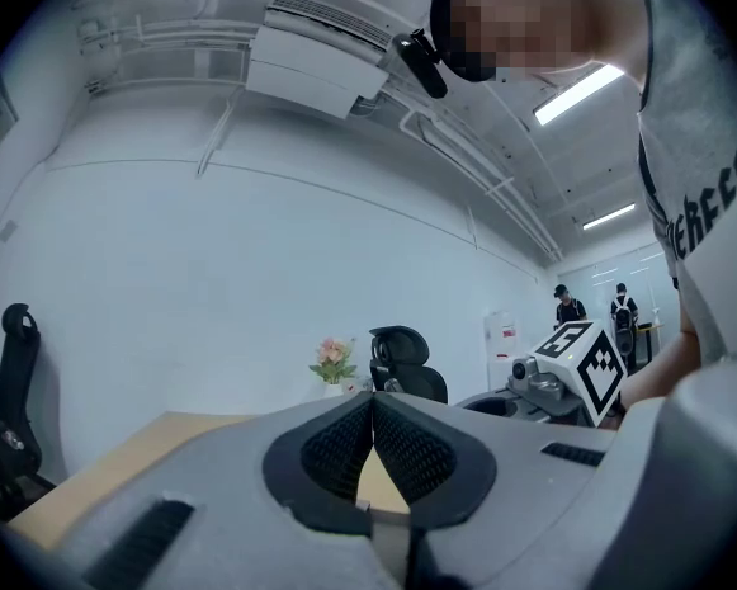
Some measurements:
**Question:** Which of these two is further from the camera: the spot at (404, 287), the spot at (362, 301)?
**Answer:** Probably the spot at (404, 287).

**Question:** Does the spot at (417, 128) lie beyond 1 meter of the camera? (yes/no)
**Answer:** yes

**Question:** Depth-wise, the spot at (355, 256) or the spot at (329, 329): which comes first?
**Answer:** That would be the spot at (329, 329).

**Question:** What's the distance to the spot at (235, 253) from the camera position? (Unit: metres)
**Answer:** Approximately 0.884 meters.

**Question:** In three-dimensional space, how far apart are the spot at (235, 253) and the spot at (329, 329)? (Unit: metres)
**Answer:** About 0.656 meters.

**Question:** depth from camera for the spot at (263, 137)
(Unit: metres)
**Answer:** I'd estimate 1.113 meters.

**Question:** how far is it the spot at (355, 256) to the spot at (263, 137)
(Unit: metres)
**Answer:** That's roughly 1.206 meters.

